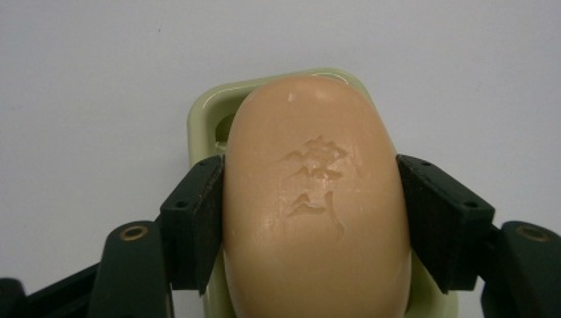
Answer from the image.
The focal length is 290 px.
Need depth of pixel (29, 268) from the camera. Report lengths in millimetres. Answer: 126 millimetres
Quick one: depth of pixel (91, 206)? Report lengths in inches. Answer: 5.5 inches
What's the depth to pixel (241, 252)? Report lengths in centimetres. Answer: 7.6 centimetres
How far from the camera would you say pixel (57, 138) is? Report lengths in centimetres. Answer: 15.7 centimetres
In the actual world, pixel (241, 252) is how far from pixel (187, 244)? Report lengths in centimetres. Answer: 1.5 centimetres
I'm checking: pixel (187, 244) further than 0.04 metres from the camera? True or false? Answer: True
